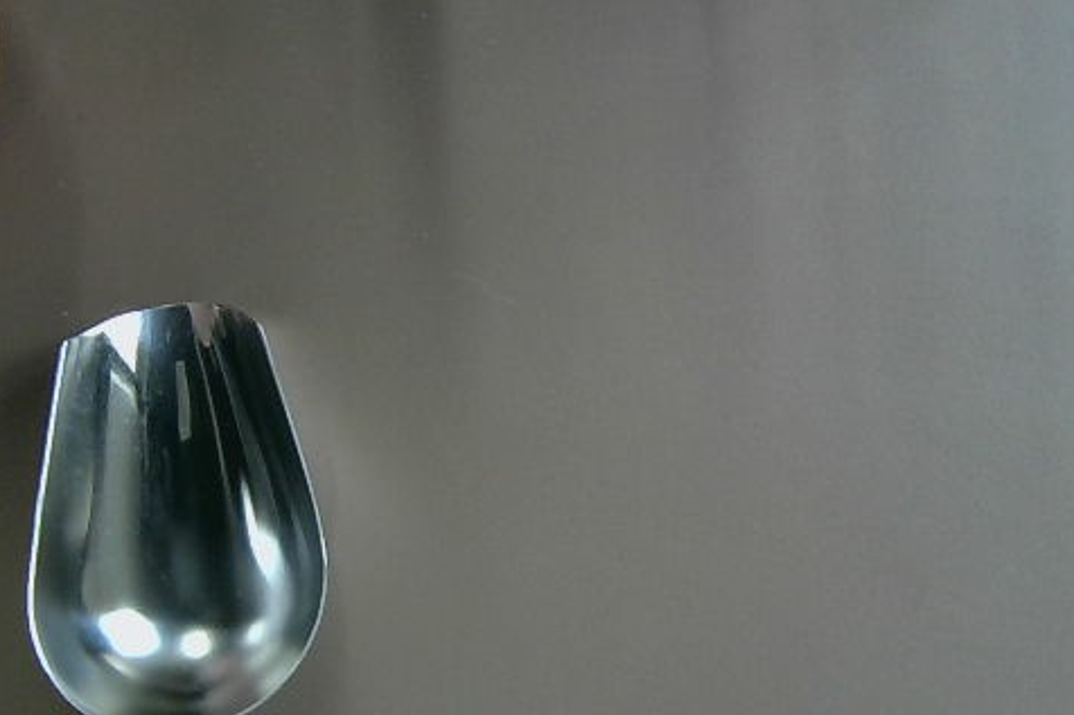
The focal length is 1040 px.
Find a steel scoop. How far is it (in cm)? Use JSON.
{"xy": [177, 565], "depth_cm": 35.6}
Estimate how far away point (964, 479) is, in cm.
40.2
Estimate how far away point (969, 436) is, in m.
0.402
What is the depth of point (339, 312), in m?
0.386
